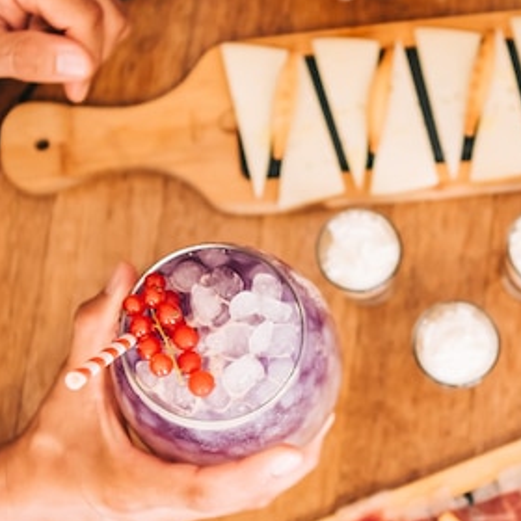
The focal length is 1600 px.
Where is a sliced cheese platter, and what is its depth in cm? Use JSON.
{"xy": [400, 108], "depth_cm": 91.7}
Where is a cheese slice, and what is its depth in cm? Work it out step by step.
Pixel: (253, 101)
Edge pixels: (250, 45), (259, 196)
Apparent span = √((259 − 250)² + (196 − 45)²) = 151 px
Actual span ≈ 8.7 cm
Distance = focal length × actual span / apparent span = 1600 × 8.7 / 151 = 92.2 cm
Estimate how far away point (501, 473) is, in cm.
88.6
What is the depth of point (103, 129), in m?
0.918
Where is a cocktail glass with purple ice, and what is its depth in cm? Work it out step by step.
Pixel: (235, 354)
Edge pixels: (147, 447), (304, 278)
Apparent span = √((304 − 147)² + (447 − 278)²) = 231 px
Actual span ≈ 11.0 cm
Distance = focal length × actual span / apparent span = 1600 × 11.0 / 231 = 76.2 cm
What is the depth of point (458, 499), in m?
0.885
